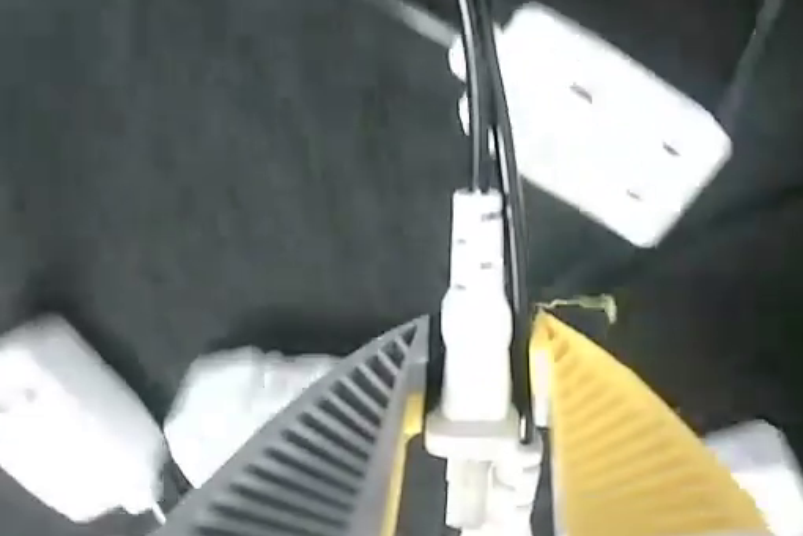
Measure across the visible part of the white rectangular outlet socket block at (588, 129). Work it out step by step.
Real span: about 3.3 cm
Edge pixels: (547, 192), (635, 60)
Apparent span = sqrt((635 - 547)^2 + (192 - 60)^2) = 159 px
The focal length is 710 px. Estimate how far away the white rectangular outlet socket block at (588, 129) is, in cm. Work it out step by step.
Depth = focal length * real span / apparent span = 710 * 3.3 / 159 = 14.7 cm
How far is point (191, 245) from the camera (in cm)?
18.2
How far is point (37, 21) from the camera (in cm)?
15.6
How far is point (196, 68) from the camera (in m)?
0.161
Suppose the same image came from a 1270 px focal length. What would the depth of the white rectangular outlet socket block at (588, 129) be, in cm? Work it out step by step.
Depth = focal length * real span / apparent span = 1270 * 3.3 / 159 = 26.4 cm
